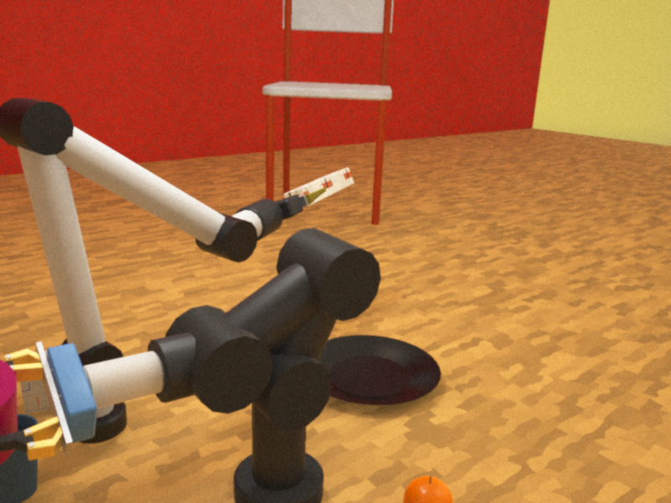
- I'd like the distance from the camera to the box at (326, 182). (Unit: centimeters)
- 124.4 cm
- How far apart, point to point, are the plate at (378, 370) and the box at (326, 182) in centimeters?
- 39.7 cm
- Quick one: how much further out is the plate at (378, 370) than pixel (335, 308) in centimeters?
- 42.5 cm
- Could you tell me how far apart pixel (335, 308) and pixel (389, 382) really are in centimeters?
- 43.1 cm
